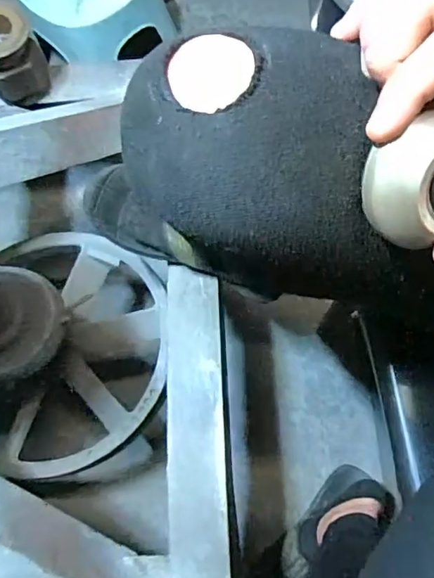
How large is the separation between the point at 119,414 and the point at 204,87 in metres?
0.536

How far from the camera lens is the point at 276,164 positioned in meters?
0.203

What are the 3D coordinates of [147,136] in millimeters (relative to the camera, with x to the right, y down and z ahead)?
(-26, -65, 221)

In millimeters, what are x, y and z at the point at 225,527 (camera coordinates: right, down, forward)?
(18, 239, 553)

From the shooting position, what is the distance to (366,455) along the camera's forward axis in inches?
31.87

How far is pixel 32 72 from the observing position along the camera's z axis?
0.698 m

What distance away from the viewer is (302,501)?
80.5 centimetres

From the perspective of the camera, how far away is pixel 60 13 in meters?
0.898

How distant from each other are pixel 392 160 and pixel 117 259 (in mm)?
577

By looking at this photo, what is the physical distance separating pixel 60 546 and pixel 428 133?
49.7 cm

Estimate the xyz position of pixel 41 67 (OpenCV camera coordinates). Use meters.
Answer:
(-0.215, -0.292, 0.699)

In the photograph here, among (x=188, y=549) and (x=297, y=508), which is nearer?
(x=188, y=549)

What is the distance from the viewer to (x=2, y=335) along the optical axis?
594 mm

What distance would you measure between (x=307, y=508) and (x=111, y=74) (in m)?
0.692

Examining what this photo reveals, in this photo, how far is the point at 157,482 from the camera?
33.19 inches

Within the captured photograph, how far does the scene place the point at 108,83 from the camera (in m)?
0.735

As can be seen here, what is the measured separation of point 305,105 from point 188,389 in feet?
1.446

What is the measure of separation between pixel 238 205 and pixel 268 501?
700mm

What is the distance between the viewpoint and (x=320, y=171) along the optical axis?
0.678ft
